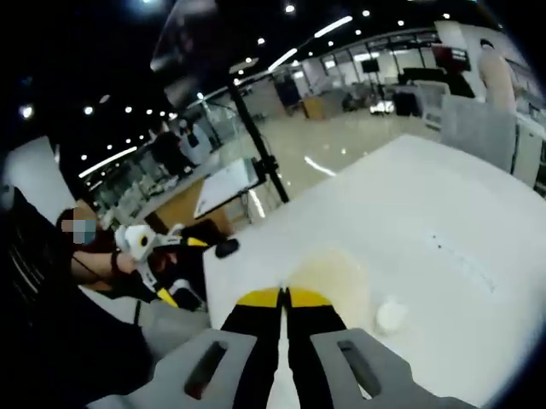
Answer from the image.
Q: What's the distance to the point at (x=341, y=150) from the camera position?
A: 287 cm
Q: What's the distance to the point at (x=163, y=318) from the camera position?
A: 30 cm
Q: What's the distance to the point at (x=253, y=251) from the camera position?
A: 56 cm
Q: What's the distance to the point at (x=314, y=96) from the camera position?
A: 431 cm
